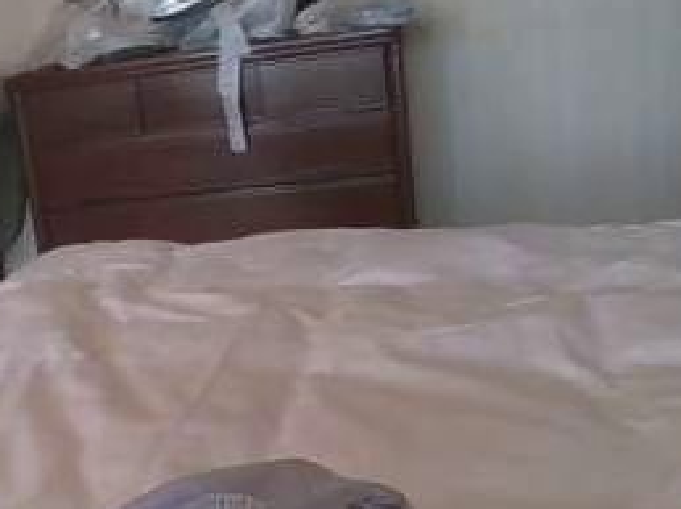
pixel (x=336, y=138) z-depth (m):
3.03
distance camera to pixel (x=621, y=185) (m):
3.51
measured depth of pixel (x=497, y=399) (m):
0.90
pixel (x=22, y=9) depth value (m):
3.50
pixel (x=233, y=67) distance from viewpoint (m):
2.95
